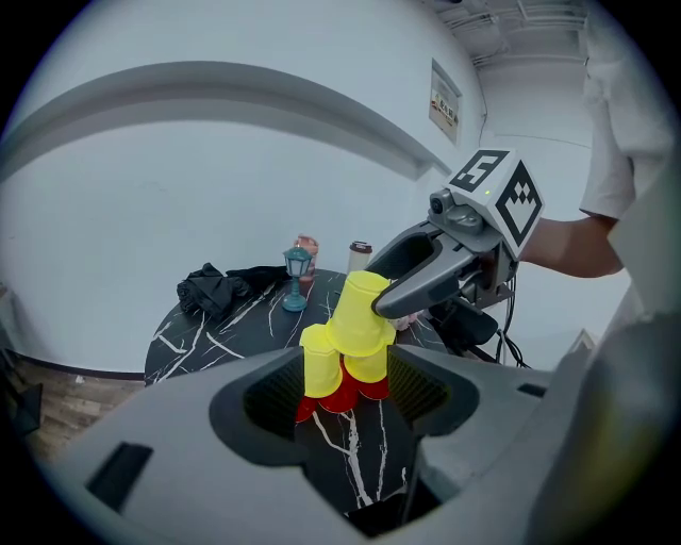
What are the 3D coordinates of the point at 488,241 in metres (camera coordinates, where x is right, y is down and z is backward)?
(0.113, -0.021, -0.099)

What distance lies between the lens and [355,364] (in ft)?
0.670

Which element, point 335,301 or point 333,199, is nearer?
point 335,301

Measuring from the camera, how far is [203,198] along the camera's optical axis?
0.471m

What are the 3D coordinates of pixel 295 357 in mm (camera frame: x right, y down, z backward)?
(-27, 50, -80)

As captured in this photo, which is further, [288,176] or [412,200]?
[412,200]

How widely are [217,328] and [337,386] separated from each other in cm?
32.7

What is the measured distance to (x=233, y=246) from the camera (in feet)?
1.970

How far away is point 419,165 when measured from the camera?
95.1 centimetres

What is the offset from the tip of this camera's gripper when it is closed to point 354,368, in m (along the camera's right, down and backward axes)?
(0.008, 0.090, -0.096)

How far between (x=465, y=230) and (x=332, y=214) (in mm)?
731

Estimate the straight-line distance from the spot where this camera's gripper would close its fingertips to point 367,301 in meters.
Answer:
0.045

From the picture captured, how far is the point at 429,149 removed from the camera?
752mm

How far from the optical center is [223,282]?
0.399 metres

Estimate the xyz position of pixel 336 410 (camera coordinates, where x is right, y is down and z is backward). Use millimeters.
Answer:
(-11, 235, -212)

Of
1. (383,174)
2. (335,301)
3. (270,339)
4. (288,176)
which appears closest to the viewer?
(270,339)

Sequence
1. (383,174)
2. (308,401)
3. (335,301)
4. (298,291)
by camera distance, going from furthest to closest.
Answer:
1. (383,174)
2. (335,301)
3. (298,291)
4. (308,401)

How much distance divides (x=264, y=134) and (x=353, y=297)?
28.91 inches

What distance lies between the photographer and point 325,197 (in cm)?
73.5

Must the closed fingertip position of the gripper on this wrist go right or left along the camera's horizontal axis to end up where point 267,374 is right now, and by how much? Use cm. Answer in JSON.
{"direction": "left", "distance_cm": 4.0}

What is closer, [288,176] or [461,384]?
[461,384]

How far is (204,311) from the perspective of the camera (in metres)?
0.355

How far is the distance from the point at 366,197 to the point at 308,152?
39.2cm

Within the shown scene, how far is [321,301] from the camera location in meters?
0.531

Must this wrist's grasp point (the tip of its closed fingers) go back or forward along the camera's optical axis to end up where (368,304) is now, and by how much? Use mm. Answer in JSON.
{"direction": "forward", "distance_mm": 38}

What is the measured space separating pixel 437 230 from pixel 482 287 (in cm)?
8.0

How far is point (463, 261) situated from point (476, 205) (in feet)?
0.153
